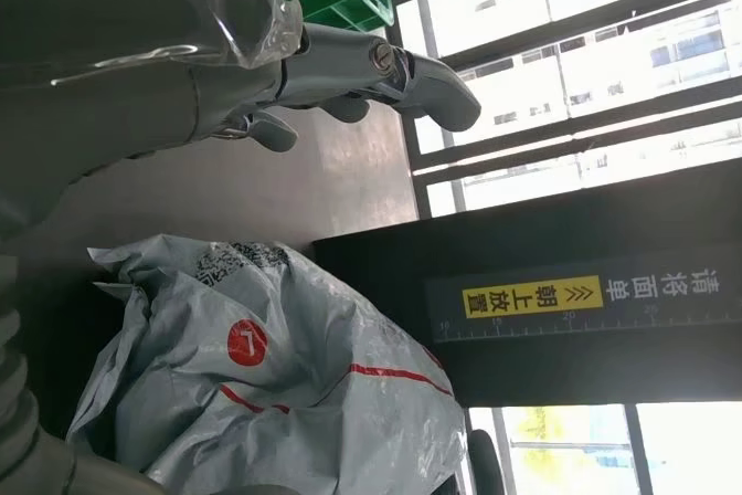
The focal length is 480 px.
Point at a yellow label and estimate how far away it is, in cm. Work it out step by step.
Location: (573, 293)
Endpoints: (464, 305), (600, 291)
Size in pixels = √((600 - 464)² + (305 - 291)²) = 137 px
True size ≈ 9.3 cm
Distance from the camera = focal length · true size / size in pixels = 480 · 9.3 / 137 = 32.6 cm
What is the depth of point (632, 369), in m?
0.315
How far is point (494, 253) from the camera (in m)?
0.352
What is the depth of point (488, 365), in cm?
35.5
